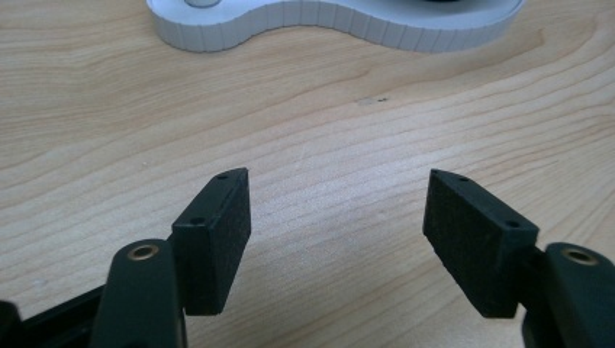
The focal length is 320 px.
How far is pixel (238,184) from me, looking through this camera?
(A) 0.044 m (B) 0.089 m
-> B
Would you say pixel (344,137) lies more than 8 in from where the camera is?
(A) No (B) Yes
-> A
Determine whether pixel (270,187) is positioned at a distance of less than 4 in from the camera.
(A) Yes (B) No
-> B
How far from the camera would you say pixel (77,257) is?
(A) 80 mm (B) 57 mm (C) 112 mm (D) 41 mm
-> C
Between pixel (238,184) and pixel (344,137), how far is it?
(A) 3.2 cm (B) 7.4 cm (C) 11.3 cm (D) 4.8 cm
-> B
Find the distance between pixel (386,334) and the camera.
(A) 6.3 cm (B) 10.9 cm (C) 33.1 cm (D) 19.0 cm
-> B
